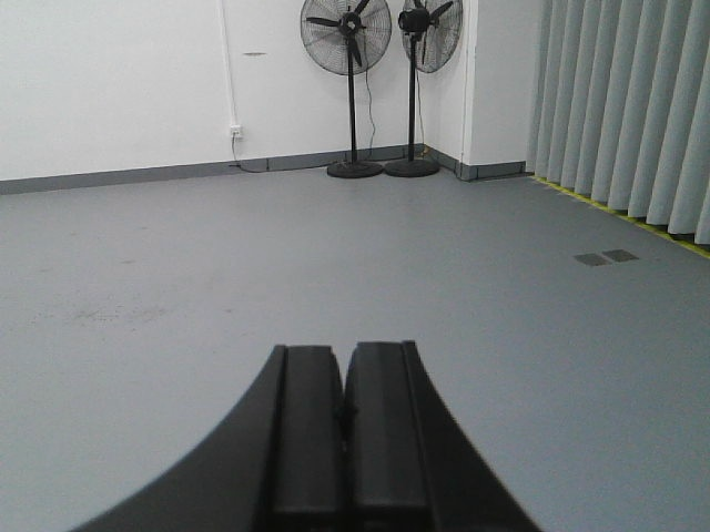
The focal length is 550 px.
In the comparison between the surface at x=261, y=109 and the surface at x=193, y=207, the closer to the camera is the surface at x=193, y=207.
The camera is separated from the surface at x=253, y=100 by three hundred seventy-five centimetres.
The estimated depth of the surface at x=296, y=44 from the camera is three hundred sixty-nine centimetres.
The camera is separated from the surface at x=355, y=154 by three hundred eighty-eight centimetres.
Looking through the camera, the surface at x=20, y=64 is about three hundred thirty-five centimetres away.
